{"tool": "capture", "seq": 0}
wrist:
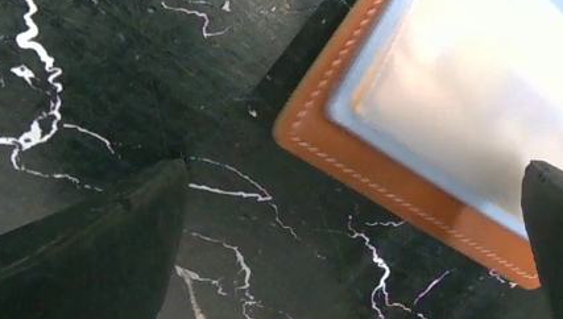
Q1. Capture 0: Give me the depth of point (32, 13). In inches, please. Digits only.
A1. 5.2

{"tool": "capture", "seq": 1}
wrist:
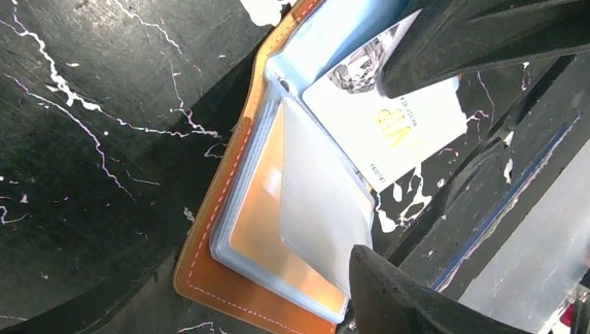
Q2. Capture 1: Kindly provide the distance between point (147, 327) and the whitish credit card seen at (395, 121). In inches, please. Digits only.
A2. 5.5

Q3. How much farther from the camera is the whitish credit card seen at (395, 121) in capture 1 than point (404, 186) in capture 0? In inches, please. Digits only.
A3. 1.9

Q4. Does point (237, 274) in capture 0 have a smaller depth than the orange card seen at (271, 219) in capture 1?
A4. No.

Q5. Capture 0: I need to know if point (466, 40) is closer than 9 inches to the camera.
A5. Yes.

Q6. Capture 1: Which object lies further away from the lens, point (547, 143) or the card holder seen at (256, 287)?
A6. point (547, 143)

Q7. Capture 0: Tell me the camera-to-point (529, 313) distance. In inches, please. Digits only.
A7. 8.4

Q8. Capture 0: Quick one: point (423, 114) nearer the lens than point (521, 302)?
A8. Yes.

